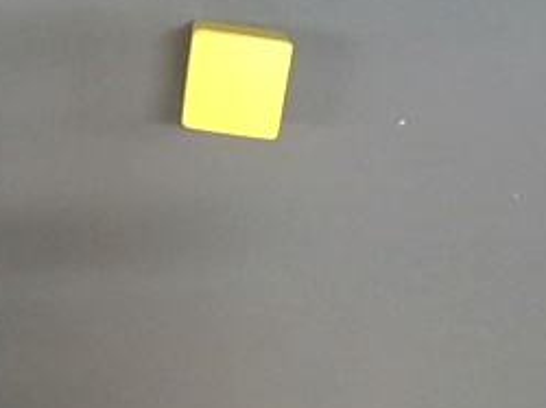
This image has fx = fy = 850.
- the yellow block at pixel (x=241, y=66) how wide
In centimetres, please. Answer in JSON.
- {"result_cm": 4.9}
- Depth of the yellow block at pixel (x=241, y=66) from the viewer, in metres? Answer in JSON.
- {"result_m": 0.423}
